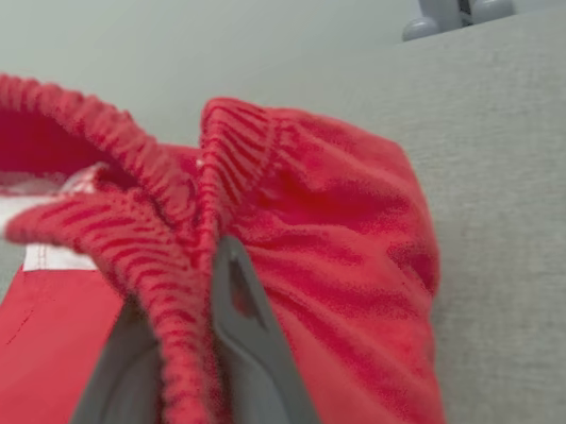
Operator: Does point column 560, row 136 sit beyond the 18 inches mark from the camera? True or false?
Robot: False.
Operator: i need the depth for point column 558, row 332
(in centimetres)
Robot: 15.3 centimetres.
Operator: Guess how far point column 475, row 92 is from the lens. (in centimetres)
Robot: 25.3 centimetres.
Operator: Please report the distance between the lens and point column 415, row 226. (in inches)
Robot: 5.8 inches.
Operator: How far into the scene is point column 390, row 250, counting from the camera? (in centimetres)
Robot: 14.1 centimetres.
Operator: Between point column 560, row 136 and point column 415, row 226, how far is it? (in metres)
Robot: 0.096 metres.
